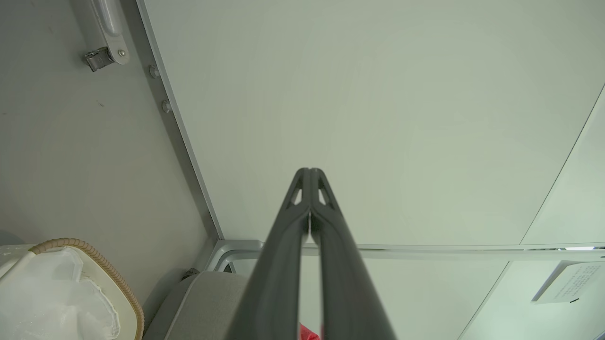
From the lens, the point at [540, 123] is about 50.9 centimeters away.
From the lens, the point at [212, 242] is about 91.3 centimeters away.
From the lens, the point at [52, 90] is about 37.6 centimeters away.
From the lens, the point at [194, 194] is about 79.7 centimeters away.
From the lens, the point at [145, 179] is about 58.7 centimeters away.
